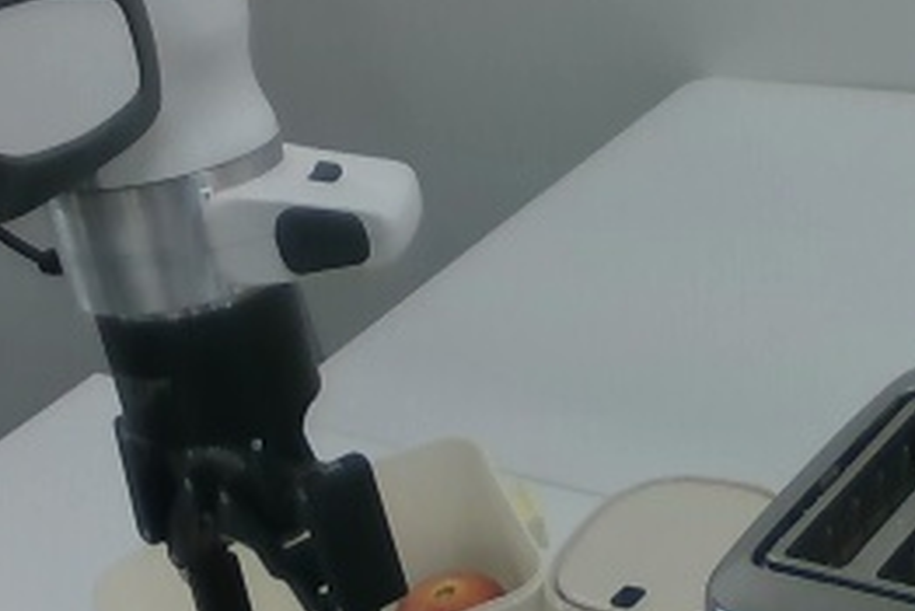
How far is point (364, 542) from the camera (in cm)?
77.5
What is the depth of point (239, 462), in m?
0.79
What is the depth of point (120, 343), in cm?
76.6
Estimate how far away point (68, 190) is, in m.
0.73
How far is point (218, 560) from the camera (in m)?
0.87
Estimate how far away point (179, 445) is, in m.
0.77
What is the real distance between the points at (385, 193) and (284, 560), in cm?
14.4
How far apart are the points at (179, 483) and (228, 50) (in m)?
0.17
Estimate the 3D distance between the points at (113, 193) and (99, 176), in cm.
0.7
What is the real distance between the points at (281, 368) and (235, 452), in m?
0.04
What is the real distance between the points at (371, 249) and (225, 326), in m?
0.06
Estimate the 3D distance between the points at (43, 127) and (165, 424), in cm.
14.4
